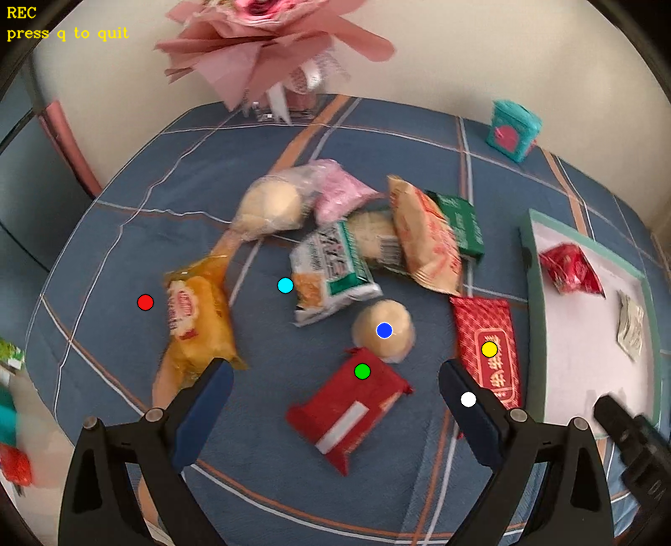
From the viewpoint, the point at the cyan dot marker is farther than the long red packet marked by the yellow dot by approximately 4.4 centimetres.
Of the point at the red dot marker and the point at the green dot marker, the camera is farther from the point at the red dot marker.
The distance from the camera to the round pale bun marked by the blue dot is 16.3 centimetres.
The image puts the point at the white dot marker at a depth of 7.7 centimetres.
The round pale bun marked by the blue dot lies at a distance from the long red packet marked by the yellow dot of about 9.2 centimetres.
